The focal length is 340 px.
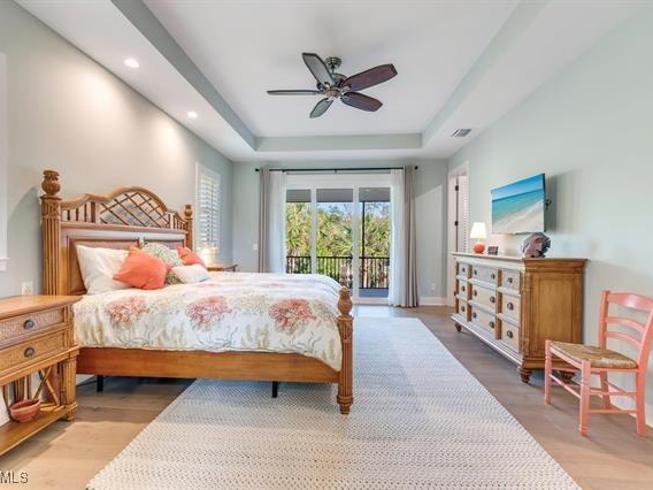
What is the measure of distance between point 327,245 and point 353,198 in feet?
3.50

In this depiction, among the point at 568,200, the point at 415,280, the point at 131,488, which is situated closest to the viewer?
the point at 131,488

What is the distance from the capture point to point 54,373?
87.3 inches

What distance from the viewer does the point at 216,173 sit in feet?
19.1

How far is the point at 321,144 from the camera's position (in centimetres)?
591

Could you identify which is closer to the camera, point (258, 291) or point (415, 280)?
point (258, 291)

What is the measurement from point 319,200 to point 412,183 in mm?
1804

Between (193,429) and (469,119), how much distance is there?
15.0 ft

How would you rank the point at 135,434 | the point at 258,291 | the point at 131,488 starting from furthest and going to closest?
the point at 258,291 → the point at 135,434 → the point at 131,488

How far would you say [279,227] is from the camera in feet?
21.4

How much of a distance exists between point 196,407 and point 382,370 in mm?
1654

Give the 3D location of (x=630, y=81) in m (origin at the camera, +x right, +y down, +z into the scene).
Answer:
(2.17, -1.17, 2.48)

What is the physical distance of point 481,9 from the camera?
270cm

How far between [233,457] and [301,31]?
3.28 meters

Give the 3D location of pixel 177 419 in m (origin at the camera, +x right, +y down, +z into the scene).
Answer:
(-1.02, 1.19, 2.26)

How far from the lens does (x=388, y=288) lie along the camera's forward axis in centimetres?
682

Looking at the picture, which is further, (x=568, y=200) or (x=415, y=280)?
(x=415, y=280)

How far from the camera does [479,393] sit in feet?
8.98

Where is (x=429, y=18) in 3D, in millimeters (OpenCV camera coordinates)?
(846, -1870, 2816)

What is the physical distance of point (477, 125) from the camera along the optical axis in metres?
4.76

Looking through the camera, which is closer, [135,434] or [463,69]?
[135,434]

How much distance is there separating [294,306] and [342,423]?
0.83 m

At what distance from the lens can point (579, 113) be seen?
3.01 meters
